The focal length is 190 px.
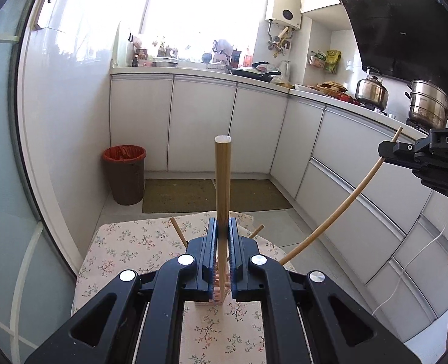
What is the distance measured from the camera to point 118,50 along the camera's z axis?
77.4 centimetres

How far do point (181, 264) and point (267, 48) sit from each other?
194.7 centimetres

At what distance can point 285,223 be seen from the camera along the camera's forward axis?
3.625ft

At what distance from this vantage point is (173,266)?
0.07 meters

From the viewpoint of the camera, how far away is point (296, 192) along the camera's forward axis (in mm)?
1181

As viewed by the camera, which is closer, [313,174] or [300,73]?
[313,174]

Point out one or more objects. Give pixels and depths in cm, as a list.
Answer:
- bench (127, 246): 47.0 cm
- bin (125, 176): 90.9 cm

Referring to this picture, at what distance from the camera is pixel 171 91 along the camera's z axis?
994mm

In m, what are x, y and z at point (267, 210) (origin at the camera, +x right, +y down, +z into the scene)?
(0.285, 0.186, 1.195)

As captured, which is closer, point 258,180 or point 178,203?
point 178,203

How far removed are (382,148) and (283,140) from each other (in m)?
1.22

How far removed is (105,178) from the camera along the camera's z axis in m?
0.99

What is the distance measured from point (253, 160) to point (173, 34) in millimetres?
1377

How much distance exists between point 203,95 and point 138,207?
2.551 feet

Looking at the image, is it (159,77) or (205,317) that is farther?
(159,77)

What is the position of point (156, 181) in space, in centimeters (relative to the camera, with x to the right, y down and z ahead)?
(-47.2, 0.0, 126.9)

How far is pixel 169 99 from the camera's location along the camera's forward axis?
102.0 centimetres

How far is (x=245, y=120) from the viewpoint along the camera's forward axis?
121.4 cm
